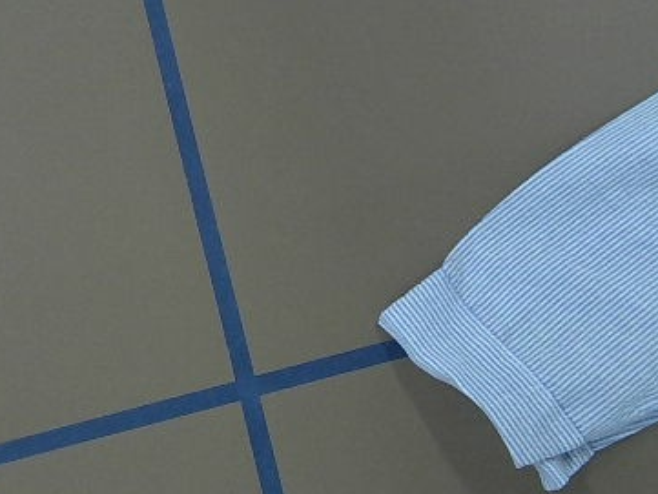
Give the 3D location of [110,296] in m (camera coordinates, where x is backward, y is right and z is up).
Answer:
(-0.435, -0.113, -0.025)

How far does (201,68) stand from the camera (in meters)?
0.45

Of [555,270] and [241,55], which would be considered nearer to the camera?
[555,270]

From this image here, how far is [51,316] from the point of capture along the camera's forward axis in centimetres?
43.5

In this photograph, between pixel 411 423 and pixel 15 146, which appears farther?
pixel 15 146

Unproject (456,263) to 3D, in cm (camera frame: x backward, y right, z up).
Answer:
(-42.7, 6.4, -0.8)

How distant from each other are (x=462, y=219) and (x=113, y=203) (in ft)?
0.59

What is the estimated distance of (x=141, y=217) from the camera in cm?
44.1

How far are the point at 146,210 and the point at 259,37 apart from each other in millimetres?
111

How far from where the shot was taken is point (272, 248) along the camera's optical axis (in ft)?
1.43

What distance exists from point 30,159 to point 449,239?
8.88 inches

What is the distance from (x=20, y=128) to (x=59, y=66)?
0.04 metres

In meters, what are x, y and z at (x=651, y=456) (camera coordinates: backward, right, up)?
(-0.415, 0.155, -0.101)

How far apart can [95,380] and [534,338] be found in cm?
22.0

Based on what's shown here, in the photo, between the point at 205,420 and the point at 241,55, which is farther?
the point at 241,55

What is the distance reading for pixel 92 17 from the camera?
1.503 ft

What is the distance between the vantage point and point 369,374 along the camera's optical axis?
42.5 centimetres

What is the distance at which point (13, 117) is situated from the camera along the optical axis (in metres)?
0.45

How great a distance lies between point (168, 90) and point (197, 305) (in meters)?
0.12

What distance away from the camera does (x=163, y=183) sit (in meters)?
0.44

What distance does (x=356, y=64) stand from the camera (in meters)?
0.45
